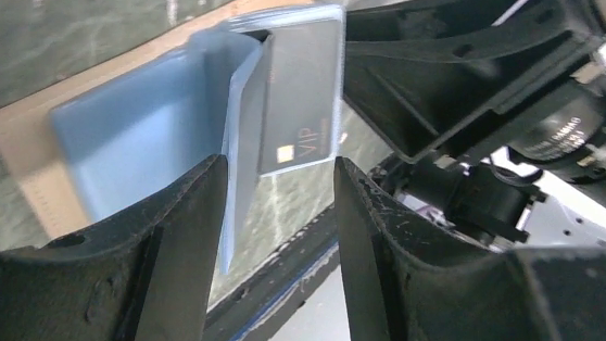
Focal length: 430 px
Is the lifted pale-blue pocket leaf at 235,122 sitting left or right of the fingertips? left
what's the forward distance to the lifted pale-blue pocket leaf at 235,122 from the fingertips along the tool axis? 0.5 in
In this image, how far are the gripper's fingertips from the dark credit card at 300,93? 2.3 in
